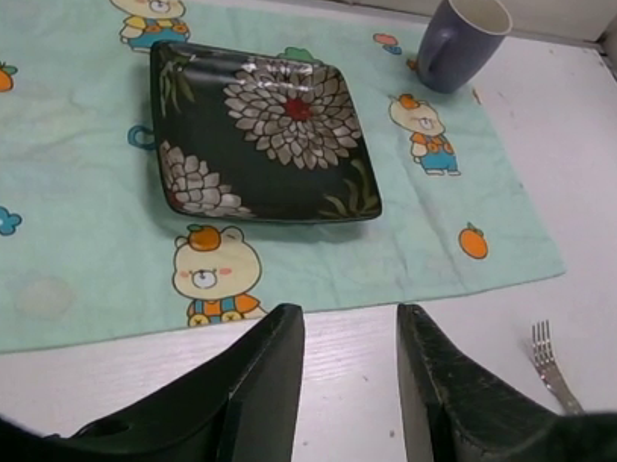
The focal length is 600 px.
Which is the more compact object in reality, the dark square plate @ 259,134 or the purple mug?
the purple mug

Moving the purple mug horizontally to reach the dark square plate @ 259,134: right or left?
left

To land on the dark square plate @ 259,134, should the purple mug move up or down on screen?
down

